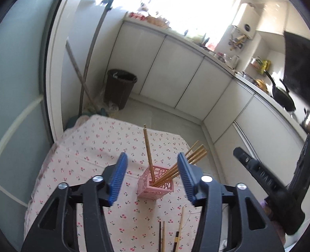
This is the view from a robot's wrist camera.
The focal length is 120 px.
Tell me: the dark waste bin at column 121, row 88 or the cherry-print tablecloth at column 89, row 146, which is nearer the camera?
The cherry-print tablecloth.
Which one's nearer, the point at column 222, row 124 or the point at column 199, row 46?
The point at column 199, row 46.
Is the point at column 126, row 42 less than 150 centimeters away from where the picture was taken?
Yes.
